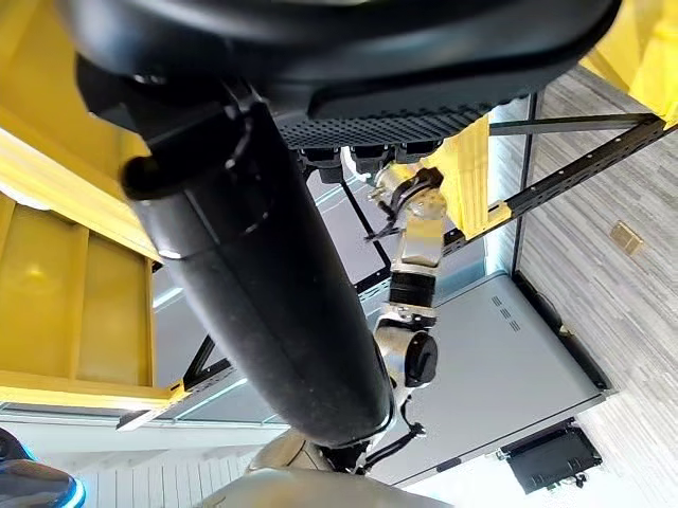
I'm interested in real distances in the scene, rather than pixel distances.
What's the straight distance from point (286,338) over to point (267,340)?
Roughly 0.4 cm
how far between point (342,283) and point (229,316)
Roughly 2.6 cm
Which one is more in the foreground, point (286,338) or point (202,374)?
Point (286,338)
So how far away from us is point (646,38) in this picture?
Roughly 55.1 cm
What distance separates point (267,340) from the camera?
Roughly 6.5 cm
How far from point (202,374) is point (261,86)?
Roughly 87.0 cm
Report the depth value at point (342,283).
Roughly 7.6 cm
